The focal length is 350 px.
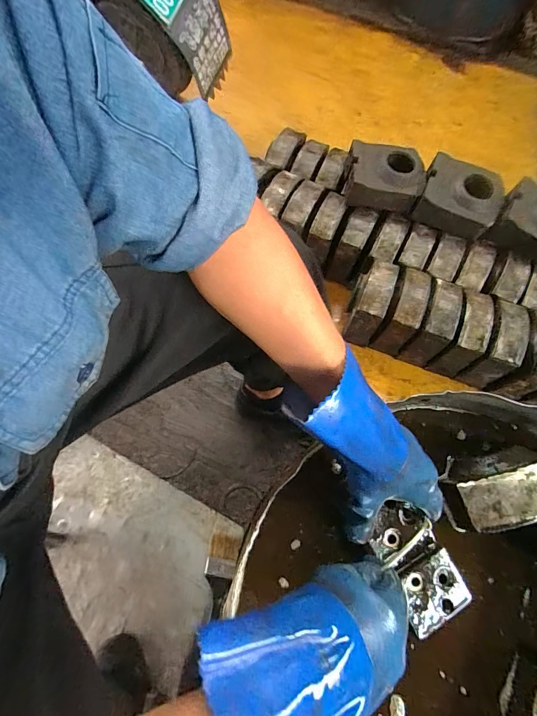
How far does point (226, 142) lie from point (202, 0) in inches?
45.79

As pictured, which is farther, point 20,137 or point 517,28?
point 517,28

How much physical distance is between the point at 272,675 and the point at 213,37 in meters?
1.52

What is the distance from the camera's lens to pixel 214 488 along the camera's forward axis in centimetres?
77.2

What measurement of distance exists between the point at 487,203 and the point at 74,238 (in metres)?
0.94

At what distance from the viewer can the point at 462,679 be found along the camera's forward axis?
0.40 meters

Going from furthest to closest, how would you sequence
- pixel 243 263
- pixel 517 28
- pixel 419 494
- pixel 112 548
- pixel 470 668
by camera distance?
1. pixel 517 28
2. pixel 112 548
3. pixel 470 668
4. pixel 419 494
5. pixel 243 263

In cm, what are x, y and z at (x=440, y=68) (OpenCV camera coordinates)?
(72.0, -120.9, 147.4)

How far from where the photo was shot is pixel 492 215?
2.763 feet

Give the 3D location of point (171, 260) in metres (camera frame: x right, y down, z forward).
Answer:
(-0.079, -0.080, 0.288)

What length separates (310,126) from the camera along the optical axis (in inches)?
54.63

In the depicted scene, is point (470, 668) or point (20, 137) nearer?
point (20, 137)

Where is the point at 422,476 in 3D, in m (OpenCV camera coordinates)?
(0.153, 0.118, 0.353)

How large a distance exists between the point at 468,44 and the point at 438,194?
1279 mm

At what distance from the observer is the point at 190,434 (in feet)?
2.70

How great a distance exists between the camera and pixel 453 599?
1.242 feet

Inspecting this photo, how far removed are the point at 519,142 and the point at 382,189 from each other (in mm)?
952

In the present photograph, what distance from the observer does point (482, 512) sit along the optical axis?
0.42m

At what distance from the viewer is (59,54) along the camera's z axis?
16.7 cm

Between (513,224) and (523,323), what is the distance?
238 mm

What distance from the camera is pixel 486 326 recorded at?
0.78m

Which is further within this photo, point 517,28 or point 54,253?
point 517,28

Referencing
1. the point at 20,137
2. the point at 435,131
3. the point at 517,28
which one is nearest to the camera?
the point at 20,137
